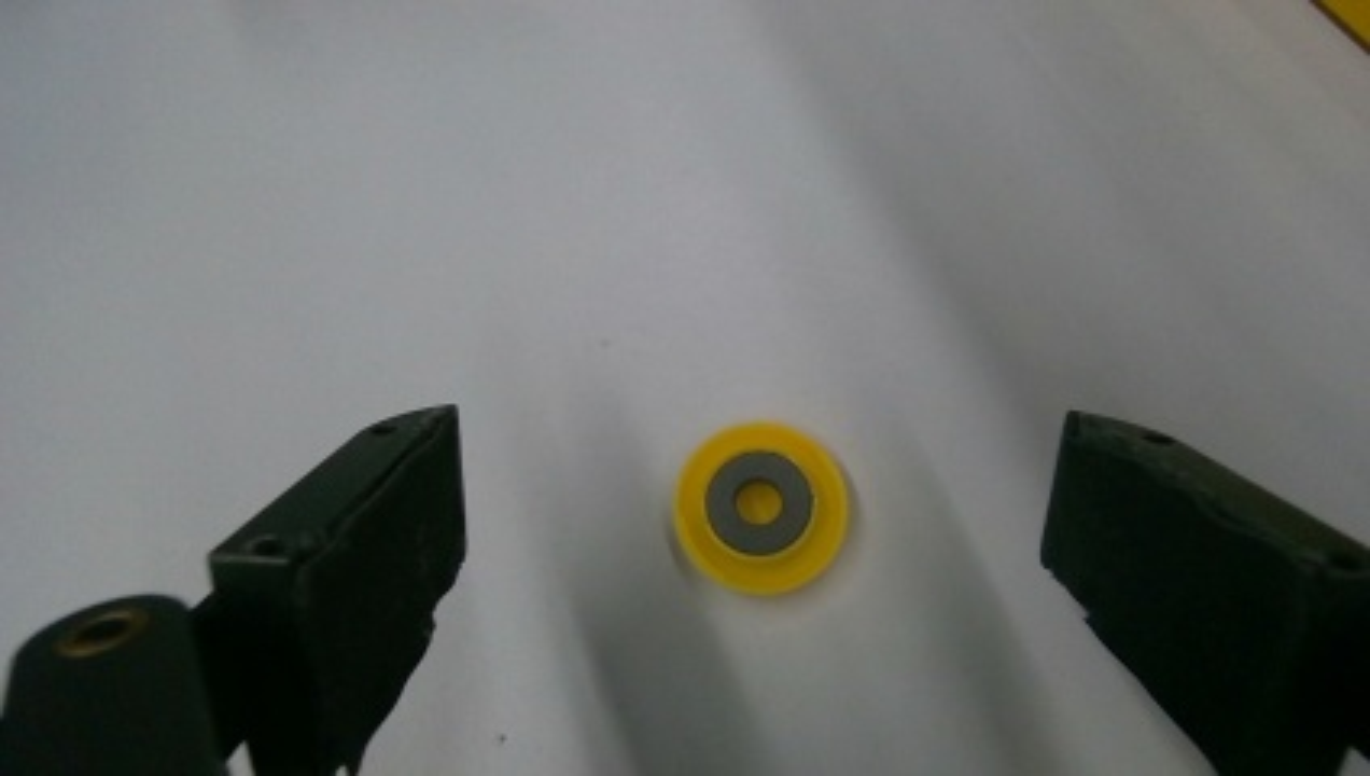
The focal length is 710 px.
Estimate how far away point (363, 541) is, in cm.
6.6
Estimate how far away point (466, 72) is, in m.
0.18
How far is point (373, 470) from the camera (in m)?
0.07
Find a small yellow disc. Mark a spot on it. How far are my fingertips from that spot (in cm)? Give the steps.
Where the fingertips would meet: pixel (739, 428), depth: about 11.2 cm
Small yellow disc: pixel (764, 573), depth: about 11.7 cm
Ahead = object depth - fingertip depth = 11.7 - 11.2 = 0.5 cm
Right of the fingertips: about 0.5 cm
Down from the fingertips: about 2.4 cm
Distance = sqrt(ahead^2 + right^2 + down^2) = sqrt(0.5^2 + 0.5^2 + 2.4^2) = 2.5 cm
